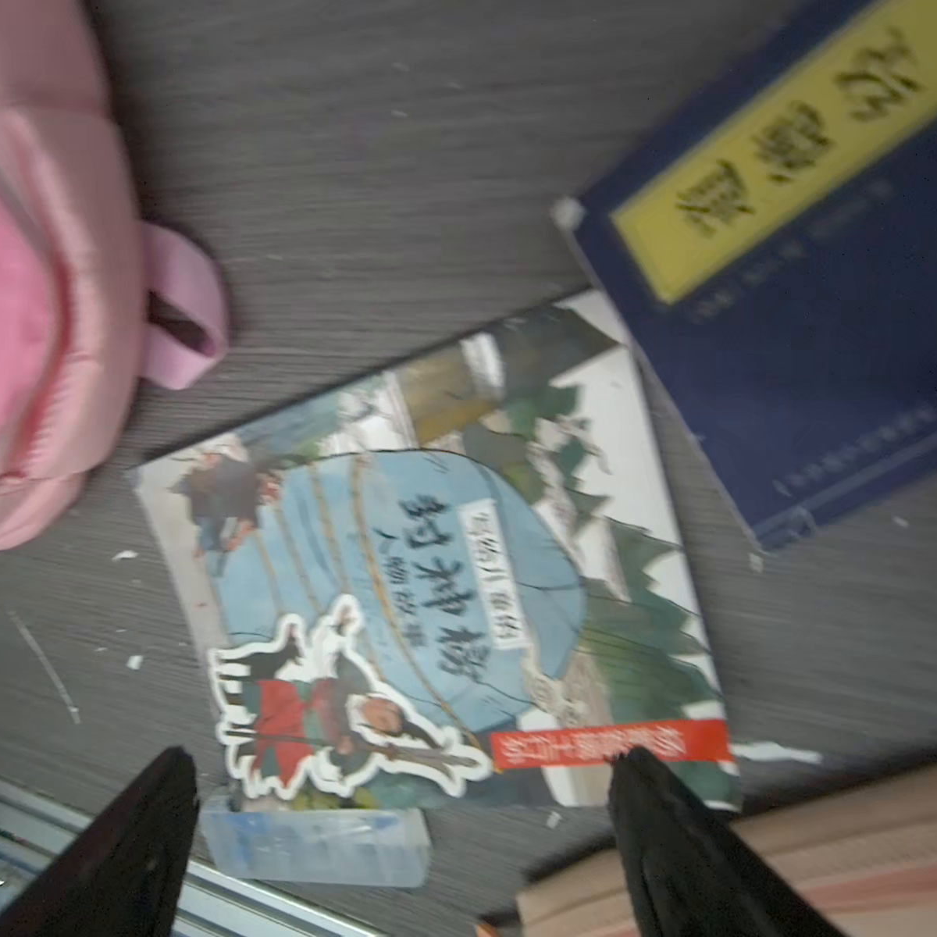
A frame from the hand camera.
> With the photo rotated by two full turns, is the pale illustrated book at column 445, row 569 to the left or right of the navy book at column 868, row 285?
left
> If a gripper meant to grasp the leftmost of the navy book at column 868, row 285 or the pale illustrated book at column 445, row 569 in the image slipped onto the other one, which did it end up grasping?
the navy book
> Using the usual image convention with the origin at the top-left corner, which has a smaller row index: the navy book at column 868, row 285 or the pale illustrated book at column 445, row 569?
the navy book
